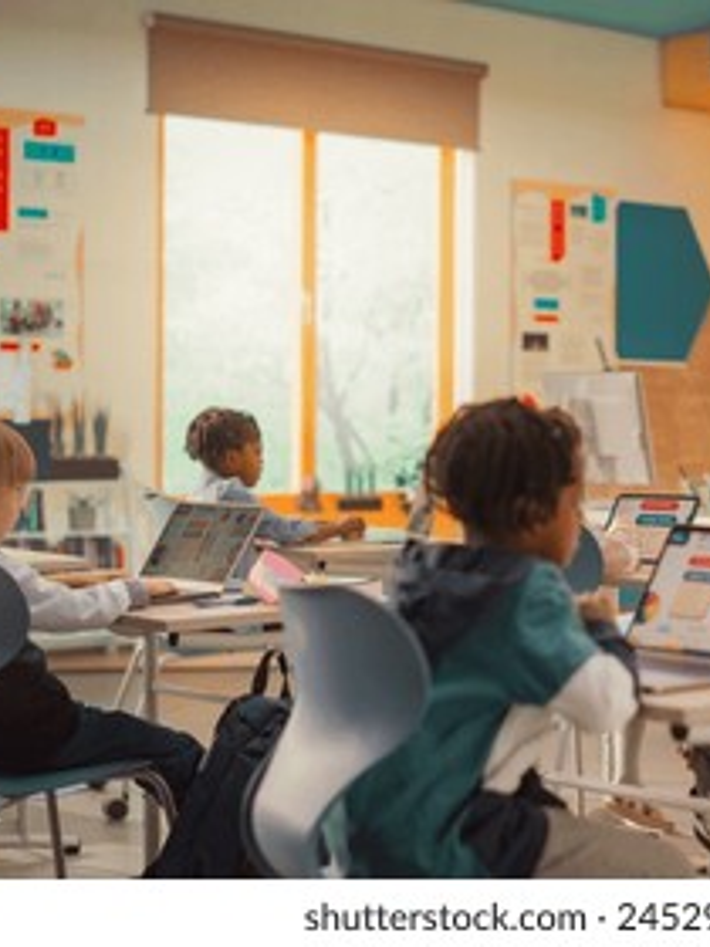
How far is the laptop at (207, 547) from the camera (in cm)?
437.5
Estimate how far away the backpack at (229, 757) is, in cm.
336.1
